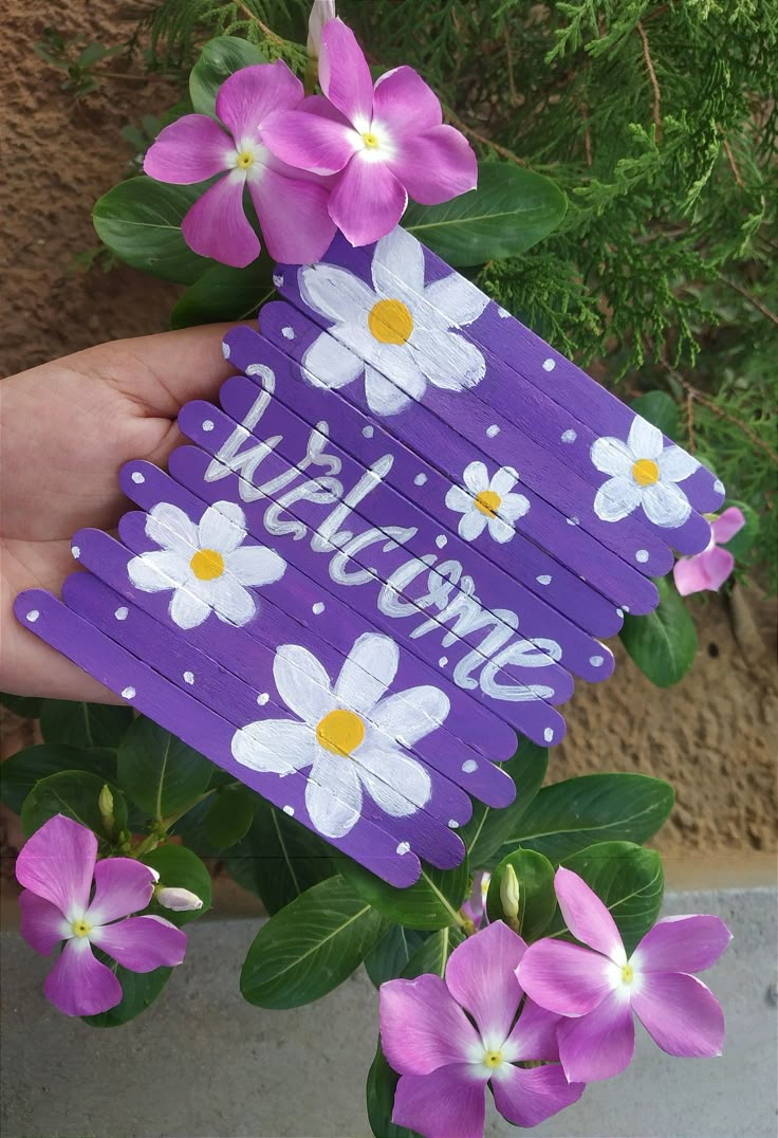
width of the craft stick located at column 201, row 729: 0.009 m.
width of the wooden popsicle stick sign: 0.120 m.
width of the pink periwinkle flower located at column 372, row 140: 0.038 m.
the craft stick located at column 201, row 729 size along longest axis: 0.113 m.
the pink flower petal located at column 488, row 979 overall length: 0.027 m.
